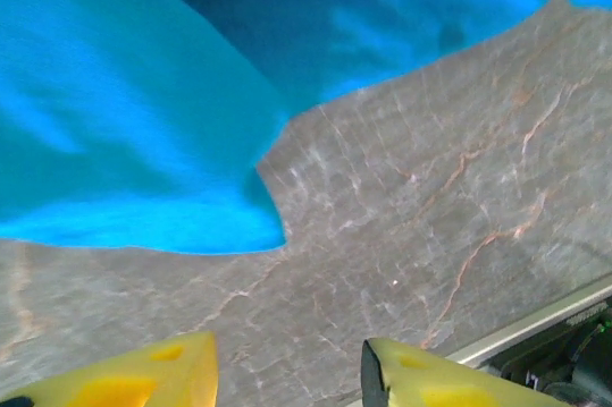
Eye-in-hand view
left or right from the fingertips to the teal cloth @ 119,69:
left
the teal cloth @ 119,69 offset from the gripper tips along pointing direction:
0.032 meters
